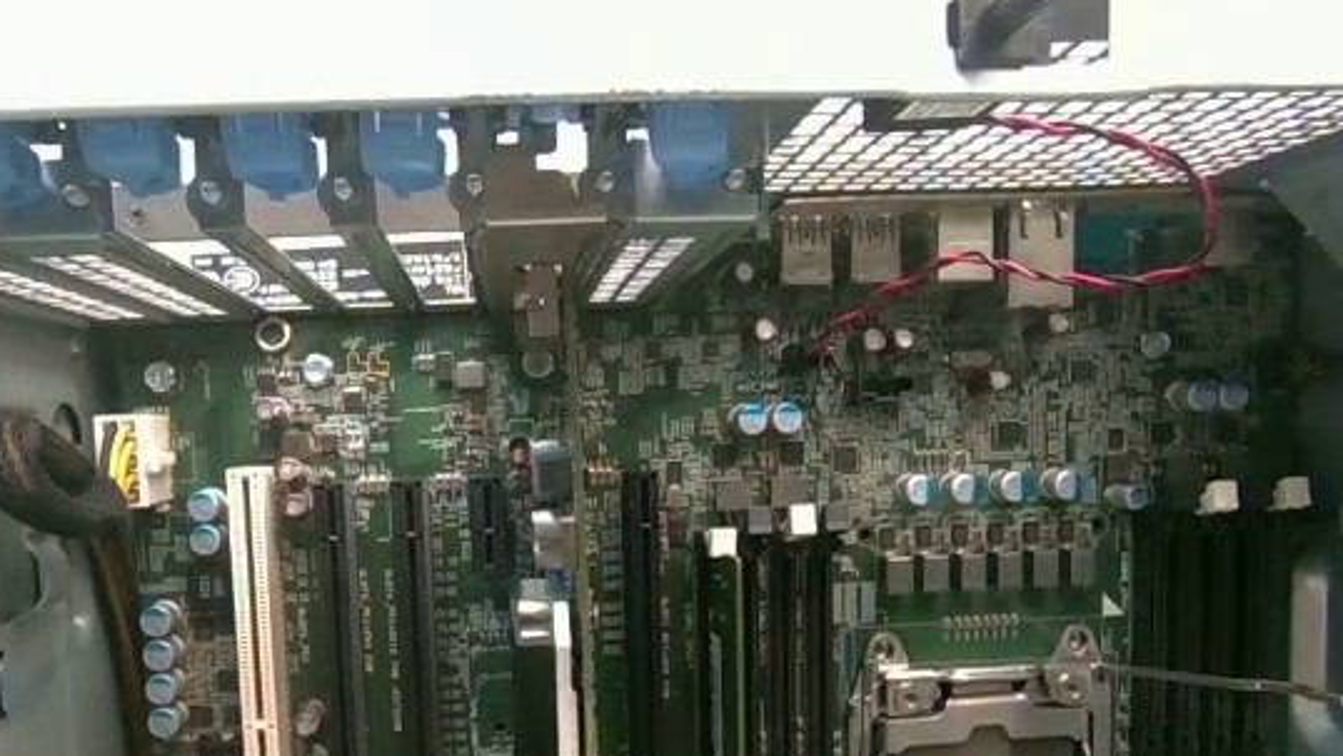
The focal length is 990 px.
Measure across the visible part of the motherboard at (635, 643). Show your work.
True size ≈ 30.3 cm
Edge pixels: (147, 669), (1244, 612)
Size in pixels = √((1244 - 147)² + (669 - 612)²) = 1098 px
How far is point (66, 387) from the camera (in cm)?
24.2
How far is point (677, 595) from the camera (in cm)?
26.9
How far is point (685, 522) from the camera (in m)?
0.268
